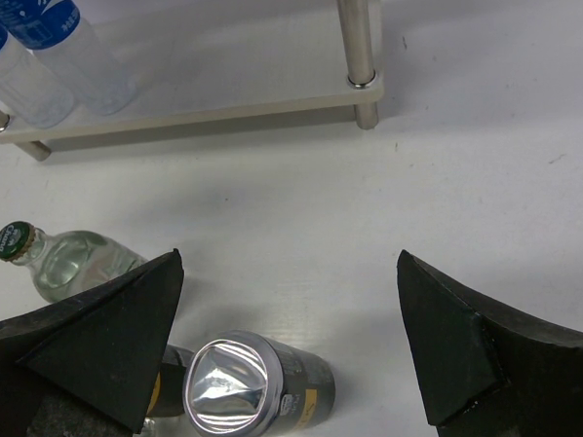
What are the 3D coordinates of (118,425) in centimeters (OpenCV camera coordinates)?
(-4.6, 5.5, 10.2)

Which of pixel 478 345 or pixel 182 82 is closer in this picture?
pixel 478 345

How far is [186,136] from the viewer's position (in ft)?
1.613

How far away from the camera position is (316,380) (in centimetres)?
25.3

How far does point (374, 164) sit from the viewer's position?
402mm

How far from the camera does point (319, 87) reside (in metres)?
0.382

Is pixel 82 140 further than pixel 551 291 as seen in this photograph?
Yes

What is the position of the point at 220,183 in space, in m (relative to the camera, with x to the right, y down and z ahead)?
(-0.081, -0.040, 0.443)

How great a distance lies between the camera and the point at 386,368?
31.2cm

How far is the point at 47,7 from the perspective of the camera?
34.7cm

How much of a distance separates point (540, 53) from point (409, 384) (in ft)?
1.249

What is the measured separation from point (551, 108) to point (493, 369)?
1.335 feet

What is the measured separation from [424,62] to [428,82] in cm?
3.2

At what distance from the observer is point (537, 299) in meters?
0.305

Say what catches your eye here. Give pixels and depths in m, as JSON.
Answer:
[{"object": "shelf leg", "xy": [357, 33], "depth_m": 0.319}]

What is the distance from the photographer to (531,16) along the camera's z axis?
0.438 meters

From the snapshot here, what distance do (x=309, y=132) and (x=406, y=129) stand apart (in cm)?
10.8

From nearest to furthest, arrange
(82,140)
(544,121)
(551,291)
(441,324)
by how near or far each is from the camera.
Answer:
(441,324) < (551,291) < (544,121) < (82,140)
